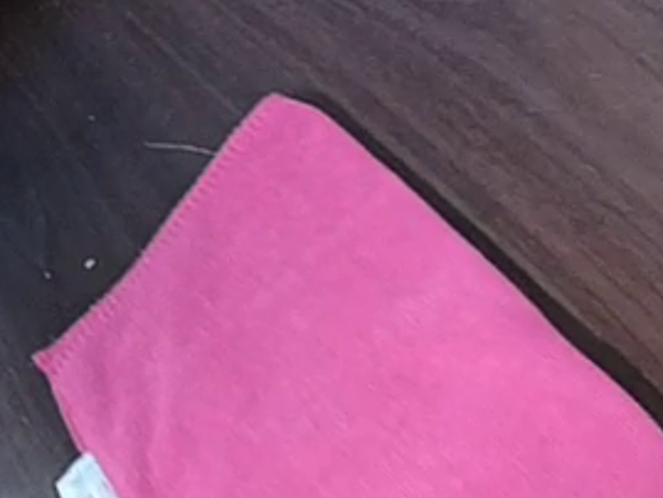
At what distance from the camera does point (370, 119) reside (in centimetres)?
30.1

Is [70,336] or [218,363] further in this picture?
[70,336]

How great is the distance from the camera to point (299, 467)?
24.9 cm

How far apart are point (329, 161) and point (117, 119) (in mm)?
110

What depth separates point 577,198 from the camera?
262 mm

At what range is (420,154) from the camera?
11.34 inches

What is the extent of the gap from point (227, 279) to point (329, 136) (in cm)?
6.1

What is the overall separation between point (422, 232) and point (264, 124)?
7.4 centimetres

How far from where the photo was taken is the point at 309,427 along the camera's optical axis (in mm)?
256

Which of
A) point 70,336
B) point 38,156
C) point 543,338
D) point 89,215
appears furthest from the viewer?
point 38,156

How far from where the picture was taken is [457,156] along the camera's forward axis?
11.14 inches

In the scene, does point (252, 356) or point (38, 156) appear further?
point (38, 156)

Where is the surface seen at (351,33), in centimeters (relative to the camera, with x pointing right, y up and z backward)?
(0.9, 8.4, -32.0)

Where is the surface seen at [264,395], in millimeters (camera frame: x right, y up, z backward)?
(-21, -47, -267)

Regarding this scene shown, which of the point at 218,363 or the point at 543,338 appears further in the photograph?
the point at 218,363

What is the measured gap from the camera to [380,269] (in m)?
0.268

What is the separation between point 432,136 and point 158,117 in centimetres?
11.8

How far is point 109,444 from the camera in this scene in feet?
0.920

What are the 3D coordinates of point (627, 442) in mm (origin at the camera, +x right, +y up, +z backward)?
(85, -53, -223)

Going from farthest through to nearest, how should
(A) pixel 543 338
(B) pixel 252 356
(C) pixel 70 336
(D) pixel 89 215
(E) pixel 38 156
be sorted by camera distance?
(E) pixel 38 156, (D) pixel 89 215, (C) pixel 70 336, (B) pixel 252 356, (A) pixel 543 338

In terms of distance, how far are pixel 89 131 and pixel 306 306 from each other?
0.142 metres

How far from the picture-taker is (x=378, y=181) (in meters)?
0.280
